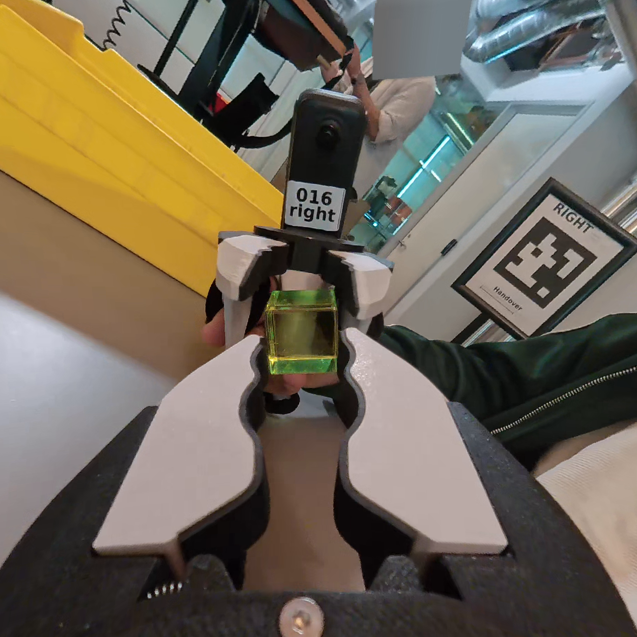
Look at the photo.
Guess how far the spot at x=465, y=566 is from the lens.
The spot at x=465, y=566 lies at roughly 0.06 meters from the camera.
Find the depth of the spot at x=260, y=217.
The range from the camera to the spot at x=260, y=217 is 0.33 meters.
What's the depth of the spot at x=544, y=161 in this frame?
From the lens, the spot at x=544, y=161 is about 2.93 meters away.
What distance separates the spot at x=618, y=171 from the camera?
In camera coordinates, the spot at x=618, y=171 has a depth of 2.89 meters.
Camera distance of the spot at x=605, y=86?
The distance from the camera to the spot at x=605, y=86 is 2.87 meters.
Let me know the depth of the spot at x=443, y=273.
The camera's distance to the spot at x=443, y=273 comes out to 3.15 meters.
